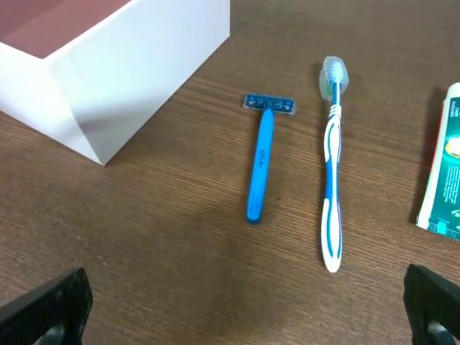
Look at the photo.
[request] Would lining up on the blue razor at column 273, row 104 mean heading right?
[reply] yes
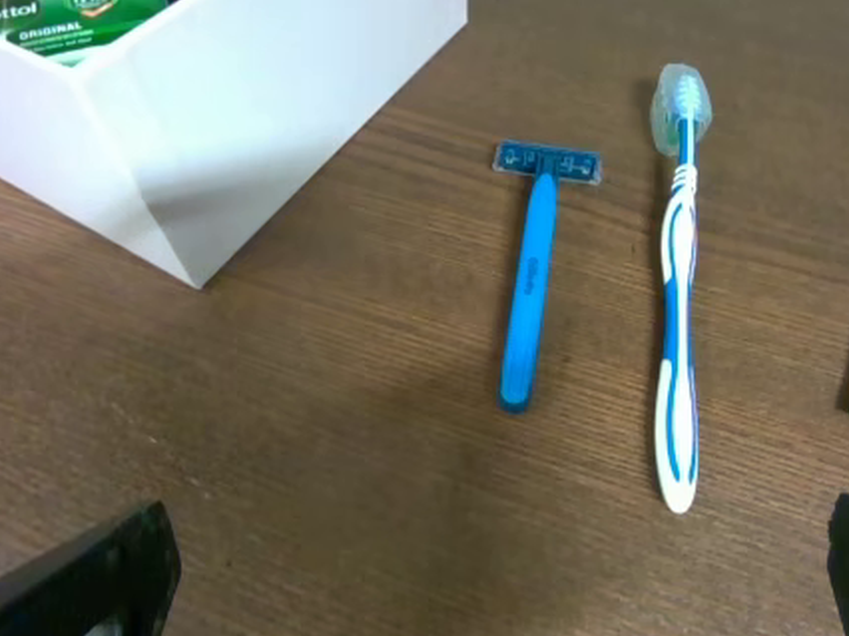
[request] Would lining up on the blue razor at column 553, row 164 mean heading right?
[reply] yes
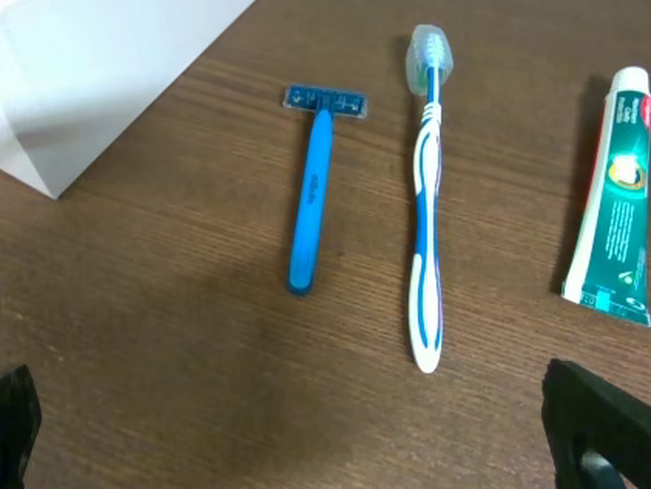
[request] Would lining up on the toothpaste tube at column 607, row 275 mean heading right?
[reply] yes
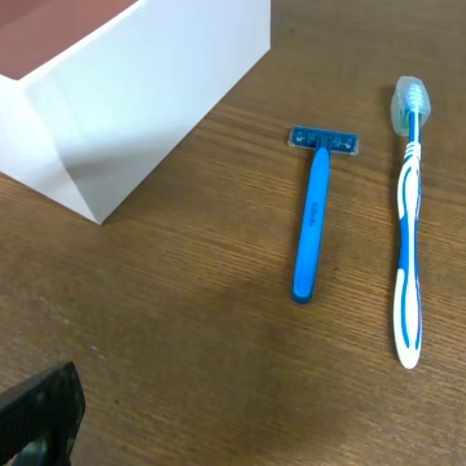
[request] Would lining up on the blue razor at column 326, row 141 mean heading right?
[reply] yes
